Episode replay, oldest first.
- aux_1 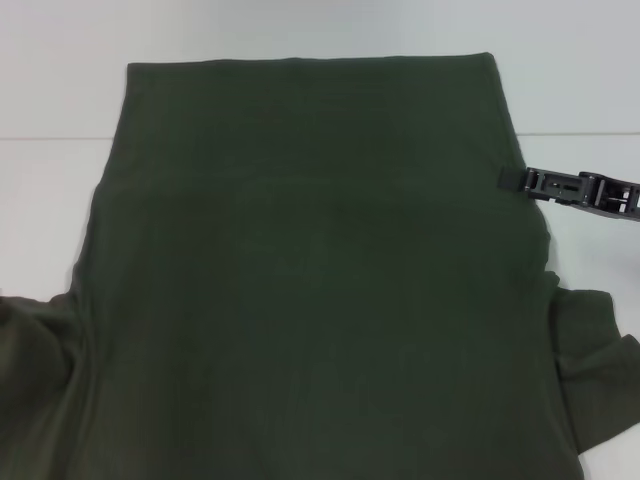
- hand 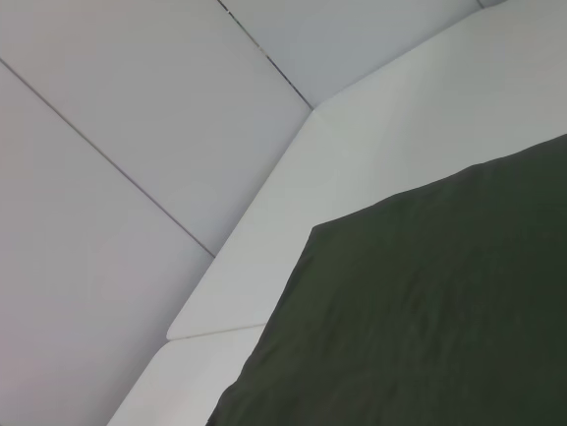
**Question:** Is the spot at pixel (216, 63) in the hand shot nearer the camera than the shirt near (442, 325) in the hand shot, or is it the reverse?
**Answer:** shirt near (442, 325) in the hand shot

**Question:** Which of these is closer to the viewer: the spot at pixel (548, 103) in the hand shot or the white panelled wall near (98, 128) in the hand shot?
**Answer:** spot at pixel (548, 103) in the hand shot

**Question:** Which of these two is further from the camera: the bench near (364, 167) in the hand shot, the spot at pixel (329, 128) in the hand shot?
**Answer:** spot at pixel (329, 128) in the hand shot

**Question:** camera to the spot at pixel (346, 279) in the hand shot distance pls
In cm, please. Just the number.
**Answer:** 63.0

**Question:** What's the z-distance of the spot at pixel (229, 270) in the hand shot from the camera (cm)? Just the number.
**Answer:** 90.8

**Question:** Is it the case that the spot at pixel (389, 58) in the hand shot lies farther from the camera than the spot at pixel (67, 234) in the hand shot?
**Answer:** yep

